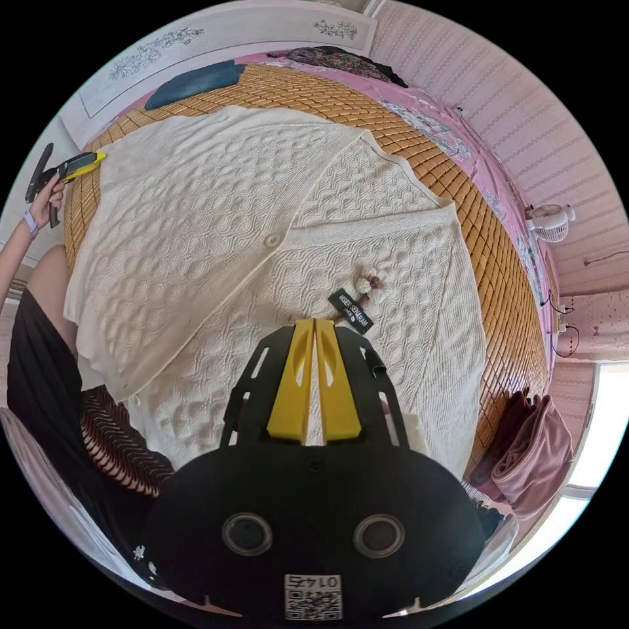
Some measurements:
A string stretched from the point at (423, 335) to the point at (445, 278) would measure 9.0 centimetres.
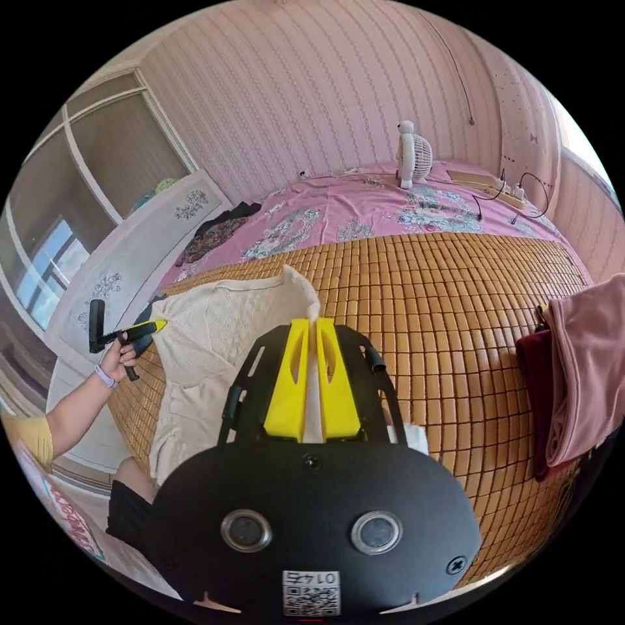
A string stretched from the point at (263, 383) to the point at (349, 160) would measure 152.4 centimetres.
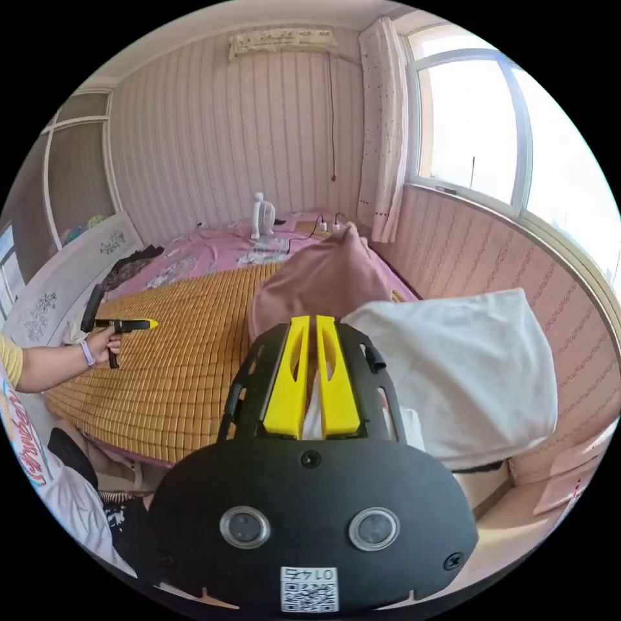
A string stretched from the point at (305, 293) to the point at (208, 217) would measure 172.6 centimetres.
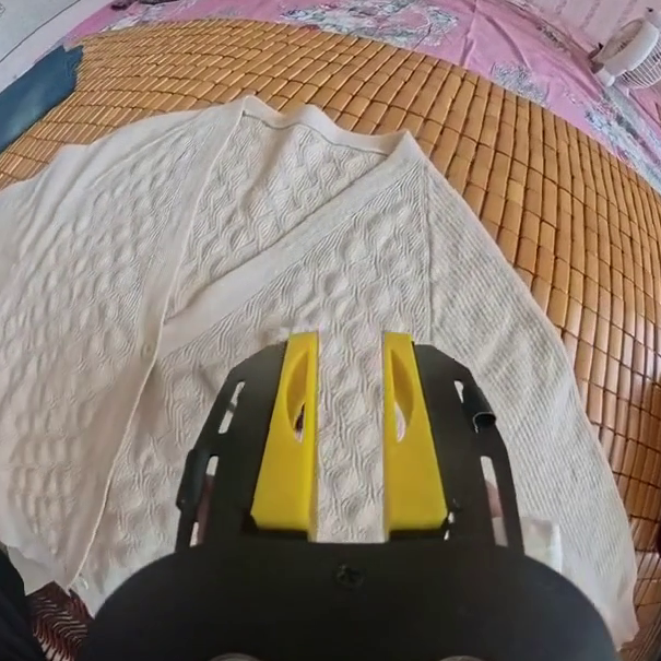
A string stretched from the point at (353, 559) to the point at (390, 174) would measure 28.4 centimetres.
